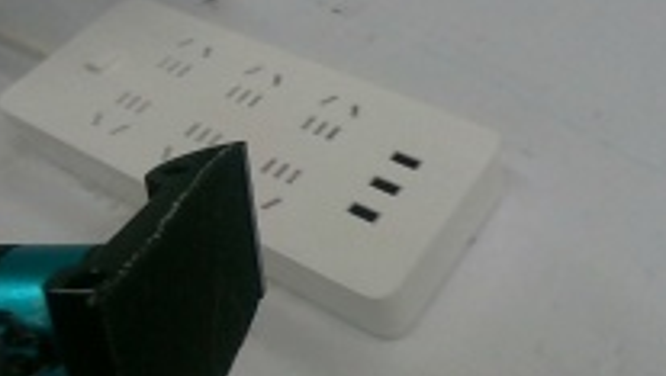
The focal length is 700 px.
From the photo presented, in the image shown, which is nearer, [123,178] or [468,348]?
[468,348]

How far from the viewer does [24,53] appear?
41.1cm

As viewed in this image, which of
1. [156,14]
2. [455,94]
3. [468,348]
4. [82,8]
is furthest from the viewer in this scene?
[82,8]

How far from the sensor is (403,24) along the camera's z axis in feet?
1.202

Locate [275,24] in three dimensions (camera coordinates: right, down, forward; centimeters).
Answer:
(-2.8, -8.7, 38.7)

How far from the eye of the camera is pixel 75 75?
1.118 ft

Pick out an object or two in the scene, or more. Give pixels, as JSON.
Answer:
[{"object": "power strip", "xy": [259, 139]}]

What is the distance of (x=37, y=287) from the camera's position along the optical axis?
87mm

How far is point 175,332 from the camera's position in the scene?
8.8 cm

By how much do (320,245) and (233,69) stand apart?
0.359 ft

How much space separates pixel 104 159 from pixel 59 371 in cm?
22.7

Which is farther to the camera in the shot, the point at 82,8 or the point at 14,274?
the point at 82,8

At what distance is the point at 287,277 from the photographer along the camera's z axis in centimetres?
26.7

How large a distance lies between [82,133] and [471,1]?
198mm

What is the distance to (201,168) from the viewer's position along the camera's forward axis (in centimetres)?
10.2

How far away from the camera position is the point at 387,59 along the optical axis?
1.150ft

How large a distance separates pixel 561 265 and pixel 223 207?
0.184 metres

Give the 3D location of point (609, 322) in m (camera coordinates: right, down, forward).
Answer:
(0.099, 0.048, 0.236)
